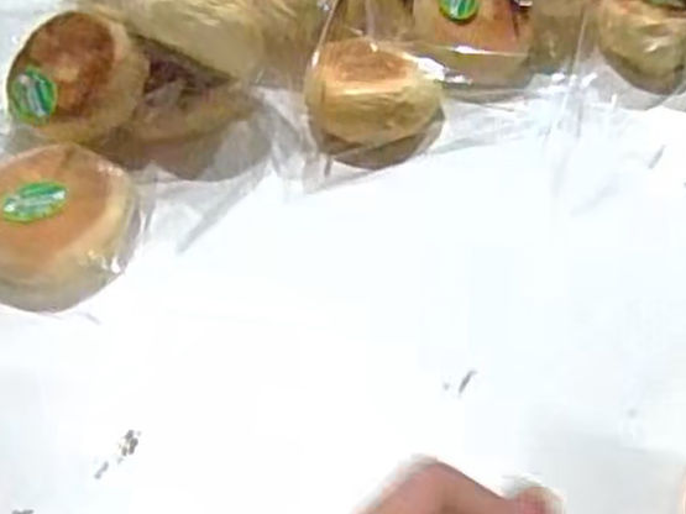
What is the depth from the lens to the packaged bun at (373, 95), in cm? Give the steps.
Edge pixels: (304, 100), (442, 100)
True size across the line of sight ≈ 9.8 cm
Apparent size = 442 − 304 = 138 px
Focal length ≈ 950 px
Distance from the camera = focal length × true size ÷ apparent size = 950 × 9.8 ÷ 138 = 67.5 cm
